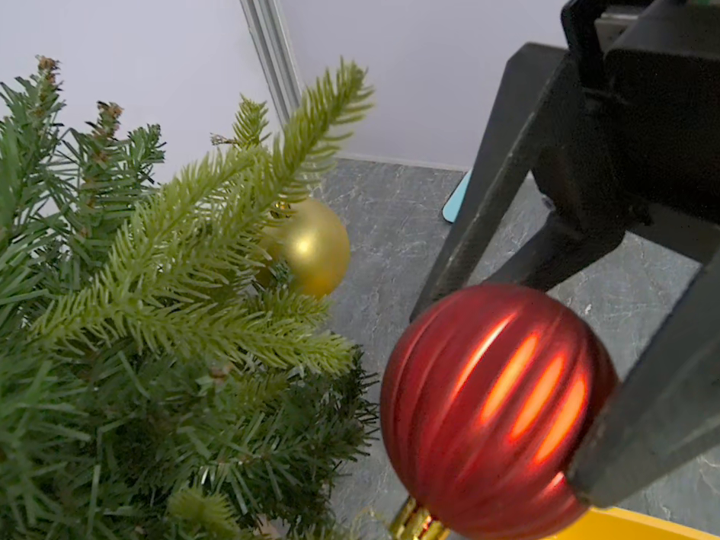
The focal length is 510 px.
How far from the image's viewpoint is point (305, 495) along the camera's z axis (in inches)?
7.92

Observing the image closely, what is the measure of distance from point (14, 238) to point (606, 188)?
0.658ft

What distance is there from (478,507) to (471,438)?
0.014 meters

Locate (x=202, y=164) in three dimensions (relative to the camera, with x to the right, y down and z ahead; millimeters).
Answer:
(-58, -36, 198)

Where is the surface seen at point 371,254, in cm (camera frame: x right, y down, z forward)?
(1.6, -1.4, 59.9)

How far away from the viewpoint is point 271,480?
0.200 metres

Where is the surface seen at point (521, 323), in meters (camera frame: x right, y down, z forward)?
(0.032, 0.010, 0.099)

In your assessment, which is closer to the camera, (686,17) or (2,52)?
(686,17)

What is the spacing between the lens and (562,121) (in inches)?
4.72

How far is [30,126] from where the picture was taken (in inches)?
7.90

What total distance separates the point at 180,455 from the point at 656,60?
0.519 ft

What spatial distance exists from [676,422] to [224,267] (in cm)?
13.4

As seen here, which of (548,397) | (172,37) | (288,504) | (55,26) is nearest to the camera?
(548,397)

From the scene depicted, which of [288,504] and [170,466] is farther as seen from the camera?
[288,504]

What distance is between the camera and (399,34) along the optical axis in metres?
0.664

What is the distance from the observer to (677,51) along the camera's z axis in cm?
9.9

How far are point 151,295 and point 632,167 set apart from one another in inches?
5.88

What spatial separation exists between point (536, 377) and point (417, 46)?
24.90 inches

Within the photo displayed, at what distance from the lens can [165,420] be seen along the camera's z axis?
152mm

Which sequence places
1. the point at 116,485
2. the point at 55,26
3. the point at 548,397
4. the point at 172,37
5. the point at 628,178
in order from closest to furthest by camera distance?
1. the point at 548,397
2. the point at 628,178
3. the point at 116,485
4. the point at 55,26
5. the point at 172,37

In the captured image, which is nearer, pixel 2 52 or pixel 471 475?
pixel 471 475

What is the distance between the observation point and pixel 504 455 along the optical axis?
92mm

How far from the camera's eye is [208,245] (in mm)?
172
